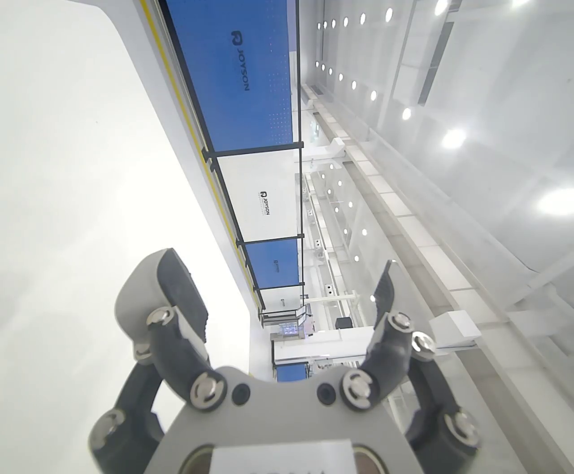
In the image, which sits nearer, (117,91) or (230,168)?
(117,91)

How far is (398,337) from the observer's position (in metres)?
0.08

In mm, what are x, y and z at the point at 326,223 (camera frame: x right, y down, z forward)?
(1309, -575, 5982)

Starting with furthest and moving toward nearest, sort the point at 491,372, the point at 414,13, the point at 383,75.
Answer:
the point at 383,75 → the point at 414,13 → the point at 491,372

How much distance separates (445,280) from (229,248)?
3.59 metres

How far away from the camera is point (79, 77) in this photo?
19.2 centimetres

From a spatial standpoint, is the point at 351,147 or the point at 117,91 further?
the point at 351,147

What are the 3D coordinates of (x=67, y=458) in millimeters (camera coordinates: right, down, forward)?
(-184, 183, 170)

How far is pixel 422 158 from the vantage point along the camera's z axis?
148.32 inches

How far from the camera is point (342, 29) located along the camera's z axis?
17.220ft

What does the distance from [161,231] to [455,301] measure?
4231mm

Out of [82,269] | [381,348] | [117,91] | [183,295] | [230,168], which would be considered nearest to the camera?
[381,348]

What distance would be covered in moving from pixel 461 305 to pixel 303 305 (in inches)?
96.91

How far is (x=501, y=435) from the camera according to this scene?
104.10 inches

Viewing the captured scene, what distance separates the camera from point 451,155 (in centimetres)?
325.1

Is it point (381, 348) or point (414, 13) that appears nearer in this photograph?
point (381, 348)

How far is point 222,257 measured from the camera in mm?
618

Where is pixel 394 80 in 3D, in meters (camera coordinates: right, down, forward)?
(2.224, -3.251, 4.000)

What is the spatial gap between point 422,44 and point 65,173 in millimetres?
5217

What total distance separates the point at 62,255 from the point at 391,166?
5362 millimetres

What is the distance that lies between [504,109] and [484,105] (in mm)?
267

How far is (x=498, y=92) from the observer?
2.55m

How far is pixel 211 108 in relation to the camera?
1473mm
